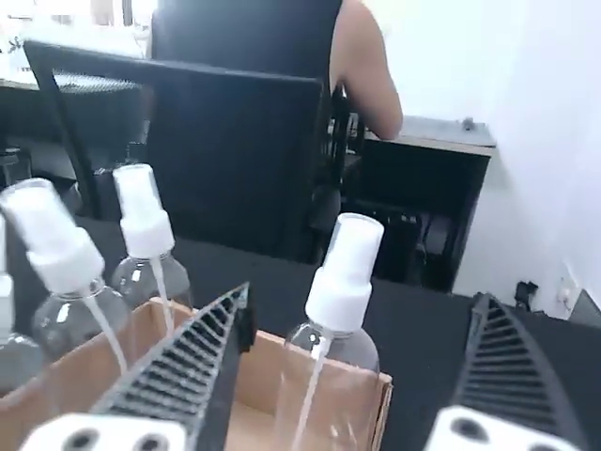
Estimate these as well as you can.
I'd like the distance from the camera to the spot at (518, 139). Reply in plain English. 1.34 m.
distance camera the spot at (193, 354)
Reply in plain English. Depth: 0.10 m.
How far is the spot at (500, 191) away from the spot at (542, 105)? Reply in plain English. Close to 0.30 m.
